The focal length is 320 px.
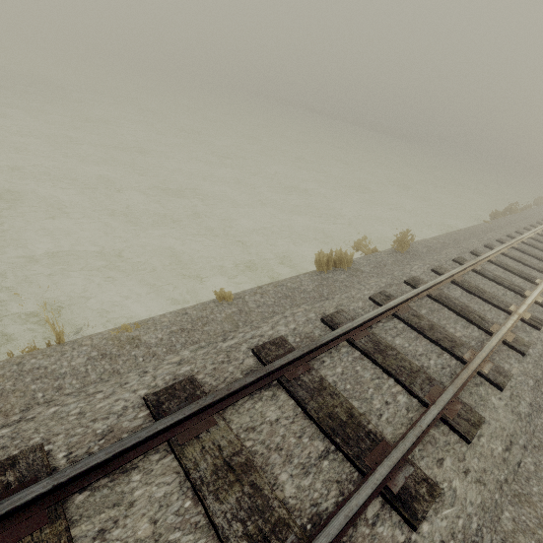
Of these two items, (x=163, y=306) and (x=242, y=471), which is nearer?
(x=242, y=471)

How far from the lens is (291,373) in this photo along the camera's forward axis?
12.9ft

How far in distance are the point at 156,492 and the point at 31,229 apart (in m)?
7.74

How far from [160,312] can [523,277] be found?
961cm

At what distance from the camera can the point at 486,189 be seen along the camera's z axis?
2859 centimetres

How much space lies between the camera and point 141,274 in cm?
738

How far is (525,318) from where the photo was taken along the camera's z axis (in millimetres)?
6470

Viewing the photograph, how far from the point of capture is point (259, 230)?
10.9 m

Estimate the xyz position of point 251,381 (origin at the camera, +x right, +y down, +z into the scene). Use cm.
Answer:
(-21, 124, 353)

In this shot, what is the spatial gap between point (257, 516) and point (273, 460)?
0.52m

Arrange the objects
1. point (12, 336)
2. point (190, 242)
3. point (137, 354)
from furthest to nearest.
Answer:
point (190, 242) → point (12, 336) → point (137, 354)

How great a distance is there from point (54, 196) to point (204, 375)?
8.84 m

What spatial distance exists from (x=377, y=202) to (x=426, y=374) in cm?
1453

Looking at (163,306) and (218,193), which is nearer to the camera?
(163,306)

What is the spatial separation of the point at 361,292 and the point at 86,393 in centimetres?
472

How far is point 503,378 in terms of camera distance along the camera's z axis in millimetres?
4669

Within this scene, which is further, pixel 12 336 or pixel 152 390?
pixel 12 336

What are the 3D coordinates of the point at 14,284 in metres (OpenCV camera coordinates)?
(-4.88, 0.25, 6.25)

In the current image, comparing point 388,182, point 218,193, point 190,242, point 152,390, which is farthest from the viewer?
point 388,182

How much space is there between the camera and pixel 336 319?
5.11 m

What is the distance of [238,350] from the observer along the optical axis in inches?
165
